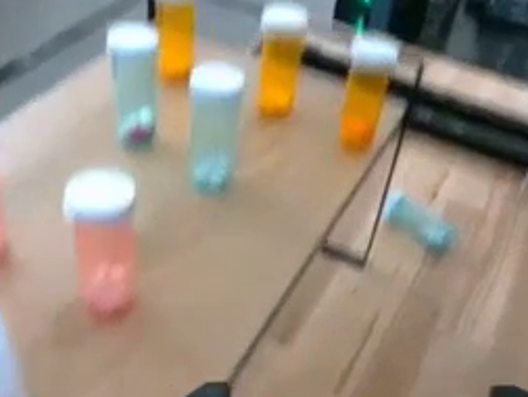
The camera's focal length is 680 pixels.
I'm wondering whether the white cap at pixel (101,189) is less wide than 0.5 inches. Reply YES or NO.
NO.
